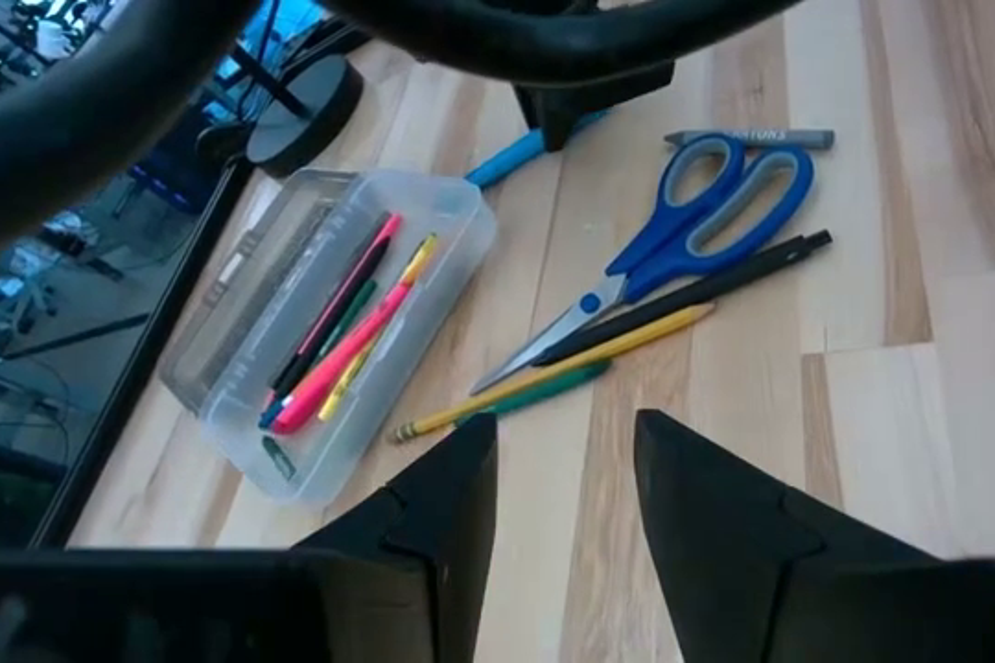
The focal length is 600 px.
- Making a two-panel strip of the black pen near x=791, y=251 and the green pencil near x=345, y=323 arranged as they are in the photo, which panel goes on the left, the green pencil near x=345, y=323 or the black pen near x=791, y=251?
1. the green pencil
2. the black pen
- 1
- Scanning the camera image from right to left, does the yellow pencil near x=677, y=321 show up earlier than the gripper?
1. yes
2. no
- 1
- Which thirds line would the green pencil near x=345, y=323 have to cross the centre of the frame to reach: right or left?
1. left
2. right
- 2
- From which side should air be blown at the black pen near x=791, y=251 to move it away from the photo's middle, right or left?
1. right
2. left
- 2
